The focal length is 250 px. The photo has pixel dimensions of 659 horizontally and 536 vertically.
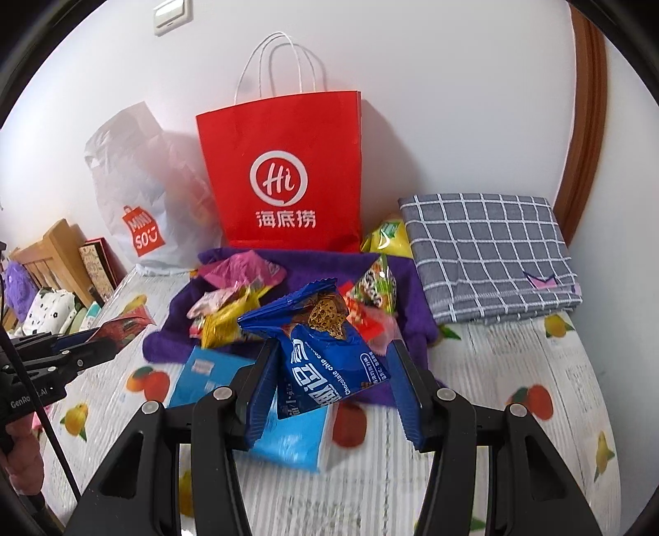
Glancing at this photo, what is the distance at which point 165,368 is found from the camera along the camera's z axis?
0.275 metres

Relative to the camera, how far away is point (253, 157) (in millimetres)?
307

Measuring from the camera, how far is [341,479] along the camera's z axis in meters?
0.185

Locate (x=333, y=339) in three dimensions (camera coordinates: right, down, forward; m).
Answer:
(0.000, 0.025, 0.108)

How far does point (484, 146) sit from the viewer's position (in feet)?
1.175

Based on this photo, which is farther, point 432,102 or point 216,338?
point 432,102

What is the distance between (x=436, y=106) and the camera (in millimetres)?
327

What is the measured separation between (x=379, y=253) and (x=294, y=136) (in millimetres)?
213

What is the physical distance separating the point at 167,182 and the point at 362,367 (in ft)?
1.305

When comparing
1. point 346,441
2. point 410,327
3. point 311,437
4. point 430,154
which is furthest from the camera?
point 430,154

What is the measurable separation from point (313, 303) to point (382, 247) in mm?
294

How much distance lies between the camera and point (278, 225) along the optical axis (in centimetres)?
38.1

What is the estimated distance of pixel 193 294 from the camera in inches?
13.34

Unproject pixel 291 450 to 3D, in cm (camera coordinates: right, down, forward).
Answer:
(-3.4, 13.1, 16.4)

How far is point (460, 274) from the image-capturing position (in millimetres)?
333

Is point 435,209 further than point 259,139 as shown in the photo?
Yes

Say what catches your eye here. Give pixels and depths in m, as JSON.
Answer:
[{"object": "blue chocolate chip cookie packet", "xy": [325, 371], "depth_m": 0.099}, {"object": "folded grey checked cloth", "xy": [486, 255], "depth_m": 0.358}]

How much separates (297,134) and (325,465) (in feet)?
1.230
